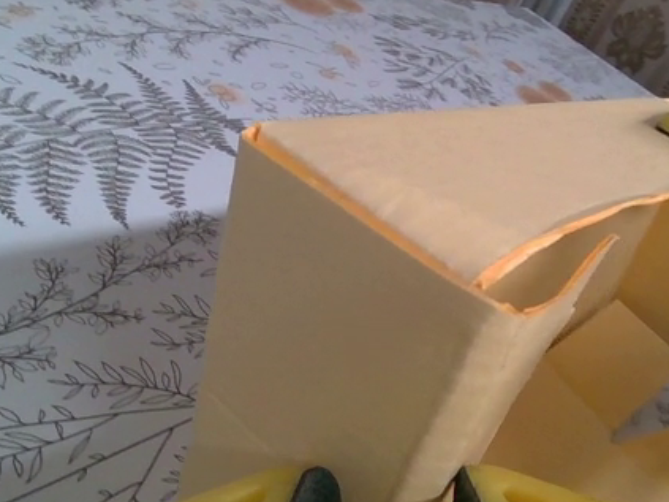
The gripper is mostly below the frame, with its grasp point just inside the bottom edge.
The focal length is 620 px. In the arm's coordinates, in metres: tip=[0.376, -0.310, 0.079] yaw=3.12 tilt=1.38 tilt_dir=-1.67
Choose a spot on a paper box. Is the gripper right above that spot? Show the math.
Paper box: at (411, 257)
Where the gripper would land: (385, 492)
Gap right in the picture ≈ -0.012 m (as if seen from straight overhead; perspective puts the point's pixel right of the landing spot)
Gap up in the picture ≈ 0.002 m
Picture right, in the arm's axes = (cos(yaw), sin(yaw)) = (cos(3.12), sin(3.12)) = (-1.000, 0.022)
Picture up, in the arm's axes = (-sin(yaw), cos(yaw)) = (-0.022, -1.000)
Move = gap right × picture right + gap up × picture up = -0.012 × (-1.000, 0.022) + 0.002 × (-0.022, -1.000) = (0.012, -0.002) m
New position = tip + move = (0.376, -0.310) + (0.012, -0.002) = (0.388, -0.312) m
Length of the move = √(0.012² + (-0.002)²) = 0.012 m
Lined up (within 0.02 m)? 0.012 < 0.02, so yes
